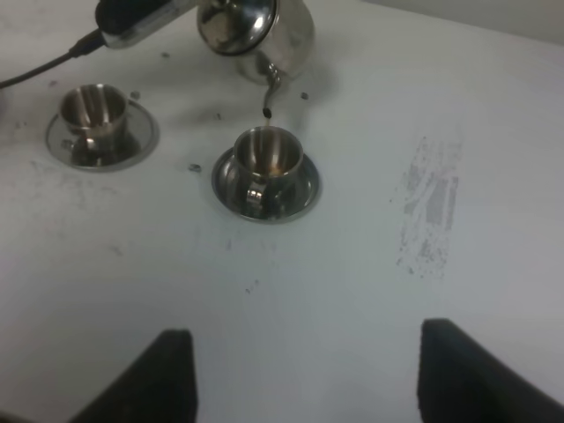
Has the surface at <172, 292> got more than 40 inches of space between it and the camera? Write 1 for yes and 0 for no.
Answer:
0
Out of the surface at <307, 285> and the surface at <498, 121>, which one is the farther away? Tell me briefly.
Answer:
The surface at <498, 121>.
whats closer to the camera the surface at <115, 400> or the surface at <476, 204>
Tell me briefly.
Answer:
Looks like the surface at <115, 400>.
Between the surface at <322, 301> and the surface at <172, 292>, what's the distance? Tell me briefly.
Answer:
Looks like 4.5 inches.
